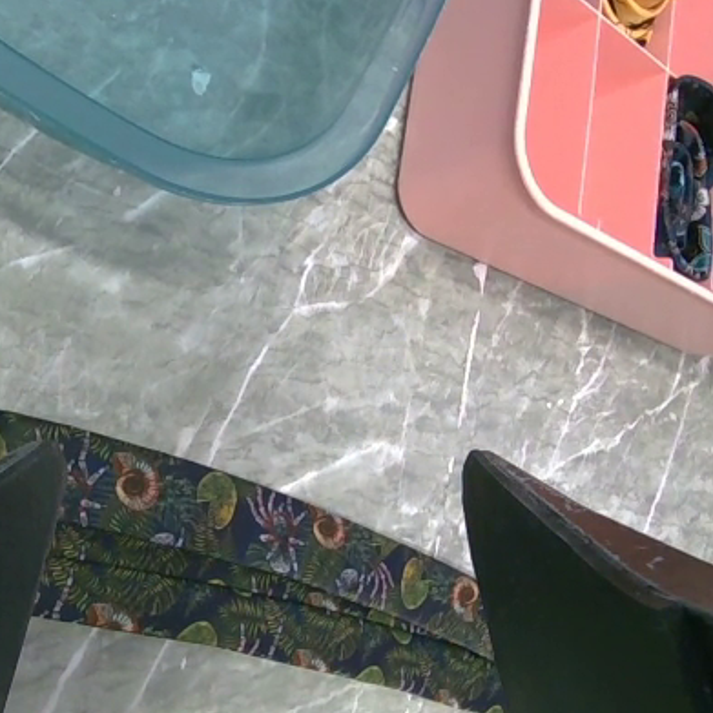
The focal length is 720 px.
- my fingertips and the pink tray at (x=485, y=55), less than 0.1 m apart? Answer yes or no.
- no
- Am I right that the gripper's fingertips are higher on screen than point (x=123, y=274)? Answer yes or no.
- no
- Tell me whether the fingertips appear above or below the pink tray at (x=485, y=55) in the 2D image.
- below
